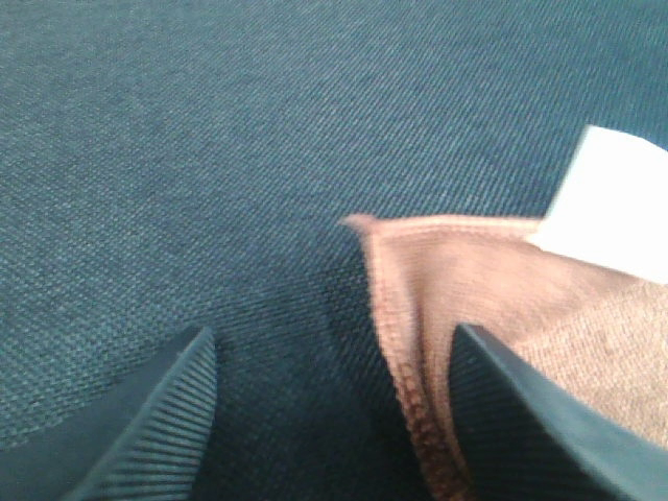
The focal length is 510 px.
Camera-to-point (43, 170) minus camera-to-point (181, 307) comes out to 27 mm.
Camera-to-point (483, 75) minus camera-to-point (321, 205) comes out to 30 mm.
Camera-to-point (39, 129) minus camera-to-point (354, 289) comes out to 36 mm.
